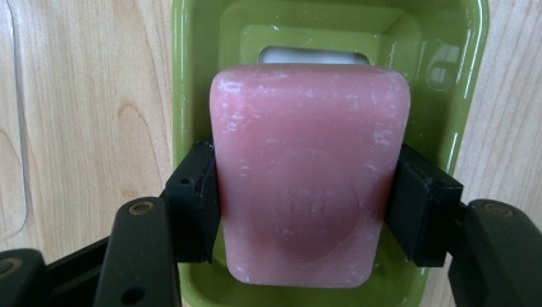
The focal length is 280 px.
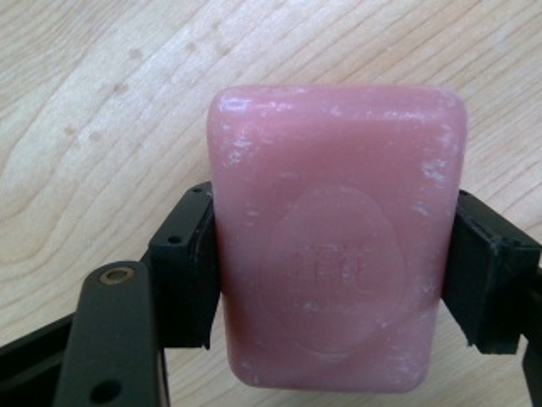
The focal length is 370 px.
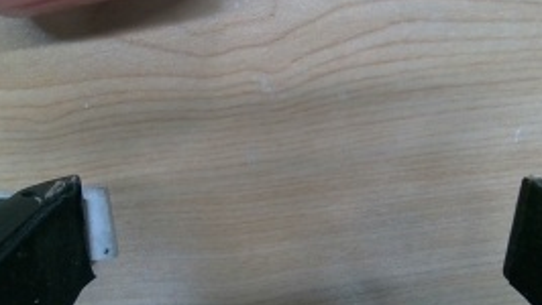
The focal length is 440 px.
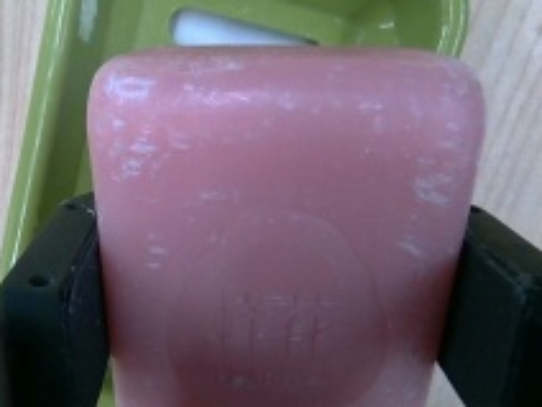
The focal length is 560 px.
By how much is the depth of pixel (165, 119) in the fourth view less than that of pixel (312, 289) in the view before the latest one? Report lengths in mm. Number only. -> 53
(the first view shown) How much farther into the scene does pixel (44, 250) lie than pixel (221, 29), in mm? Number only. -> 48
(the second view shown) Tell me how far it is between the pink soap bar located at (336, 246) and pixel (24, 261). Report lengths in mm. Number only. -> 118
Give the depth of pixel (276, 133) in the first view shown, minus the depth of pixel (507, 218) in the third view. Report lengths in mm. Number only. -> -54
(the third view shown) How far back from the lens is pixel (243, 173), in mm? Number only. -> 116
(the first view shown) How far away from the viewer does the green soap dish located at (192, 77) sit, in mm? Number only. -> 87
